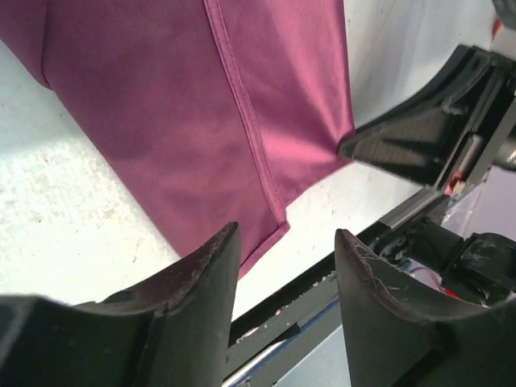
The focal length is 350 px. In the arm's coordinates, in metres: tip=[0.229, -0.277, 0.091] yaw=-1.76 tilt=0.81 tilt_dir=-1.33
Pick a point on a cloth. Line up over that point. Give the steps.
Cloth: at (200, 84)
Where the gripper would land: (190, 171)
Offset right in the image ≈ 0.013 m
Offset up in the image ≈ 0.047 m
Image right, in the arm's axes = (cos(yaw), sin(yaw)) = (cos(-1.76), sin(-1.76)) = (-0.188, -0.982)
Image up, in the arm's axes = (-sin(yaw), cos(yaw)) = (0.982, -0.188)
Move = offset right × image right + offset up × image up = 0.013 × (-0.188, -0.982) + 0.047 × (0.982, -0.188) = (0.044, -0.022) m
Target = tip + move = (0.229, -0.277) + (0.044, -0.022) = (0.273, -0.299) m
Length of the move = √(0.044² + (-0.022)²) = 0.049 m
Lined up before the move (within 0.02 m)? 0.049 ≥ 0.02, so no
